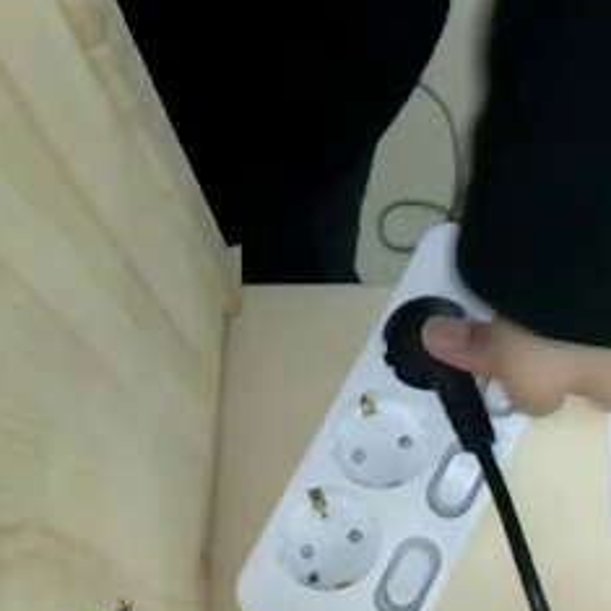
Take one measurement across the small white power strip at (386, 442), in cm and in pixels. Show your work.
Real size ≈ 6.6 cm
Edges: (328, 411), (484, 495)
Apparent size = √((484 − 328)² + (495 − 411)²) = 177 px
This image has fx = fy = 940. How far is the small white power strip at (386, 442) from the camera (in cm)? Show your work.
Distance from the camera = focal length × real size ÷ apparent size = 940 × 6.6 ÷ 177 = 35.1 cm
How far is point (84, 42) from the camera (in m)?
0.214
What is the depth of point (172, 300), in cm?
31.4
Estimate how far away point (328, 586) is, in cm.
33.0
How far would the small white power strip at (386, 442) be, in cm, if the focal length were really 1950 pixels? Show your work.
Distance from the camera = focal length × real size ÷ apparent size = 1950 × 6.6 ÷ 177 = 72.7 cm
